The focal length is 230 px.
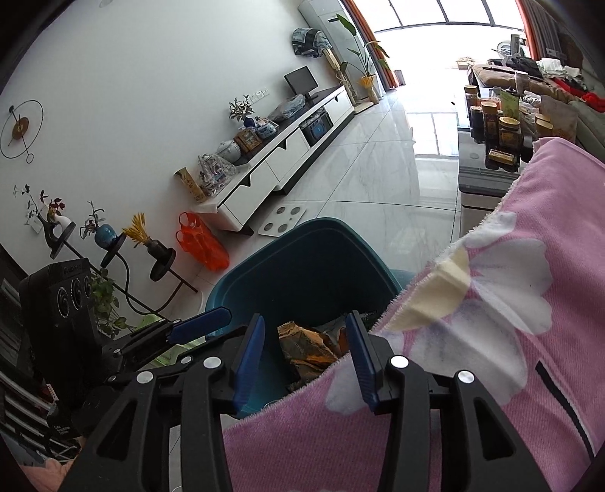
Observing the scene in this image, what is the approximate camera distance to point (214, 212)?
1.293 m

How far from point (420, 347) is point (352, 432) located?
0.048m

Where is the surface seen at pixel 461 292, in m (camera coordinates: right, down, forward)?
(0.074, 0.014, 0.091)

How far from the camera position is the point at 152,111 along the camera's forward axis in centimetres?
103.1

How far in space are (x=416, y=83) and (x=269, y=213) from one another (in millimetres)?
2890

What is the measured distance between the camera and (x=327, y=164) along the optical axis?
1679 mm

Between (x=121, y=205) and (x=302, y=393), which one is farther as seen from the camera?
(x=121, y=205)

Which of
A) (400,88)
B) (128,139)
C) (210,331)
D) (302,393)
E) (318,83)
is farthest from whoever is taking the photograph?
(400,88)

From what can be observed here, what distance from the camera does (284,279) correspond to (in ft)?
0.950

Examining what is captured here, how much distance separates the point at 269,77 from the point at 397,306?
2.301 metres

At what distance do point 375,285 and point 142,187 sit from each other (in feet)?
4.905

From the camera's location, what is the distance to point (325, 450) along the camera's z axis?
0.079 metres

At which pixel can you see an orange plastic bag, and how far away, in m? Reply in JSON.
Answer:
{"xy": [203, 245], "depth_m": 1.292}

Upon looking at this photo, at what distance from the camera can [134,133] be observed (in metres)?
0.991

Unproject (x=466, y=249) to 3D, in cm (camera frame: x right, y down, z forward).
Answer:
(8.7, -0.7, 10.4)

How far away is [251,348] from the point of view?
8.9cm

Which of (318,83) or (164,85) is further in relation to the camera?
(318,83)

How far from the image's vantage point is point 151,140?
1.090 metres
